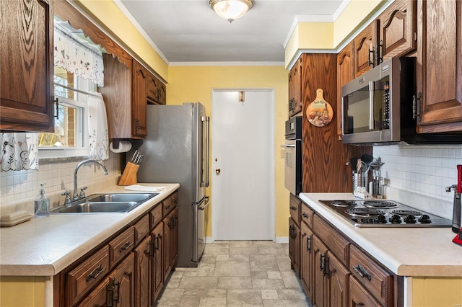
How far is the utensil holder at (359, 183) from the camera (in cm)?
252.5
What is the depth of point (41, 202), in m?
1.777
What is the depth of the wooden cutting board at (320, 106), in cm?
272.3
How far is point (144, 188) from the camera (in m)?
2.820
